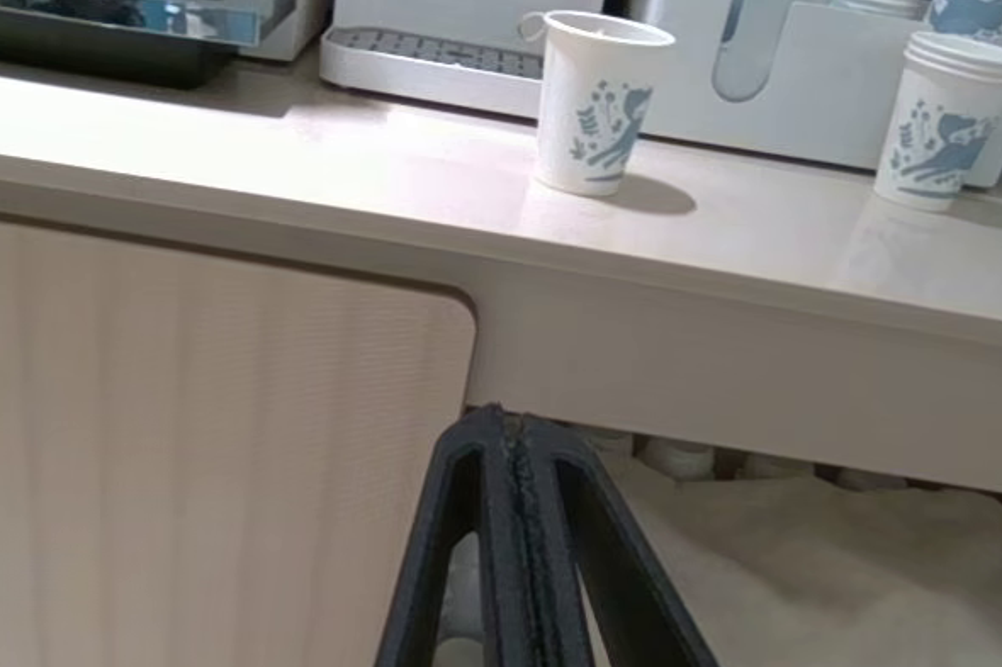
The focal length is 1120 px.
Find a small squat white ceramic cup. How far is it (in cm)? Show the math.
Position in the image: (962, 77)
Endpoints: (932, 210), (972, 40)
Apparent span = √((972 − 932)² + (210 − 40)²) = 175 px
Physical span ≈ 10.5 cm
Depth = focal length × physical span / apparent span = 1120 × 10.5 / 175 = 67.2 cm
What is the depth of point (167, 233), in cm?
58.1
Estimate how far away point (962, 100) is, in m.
0.691
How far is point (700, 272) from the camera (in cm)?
57.7
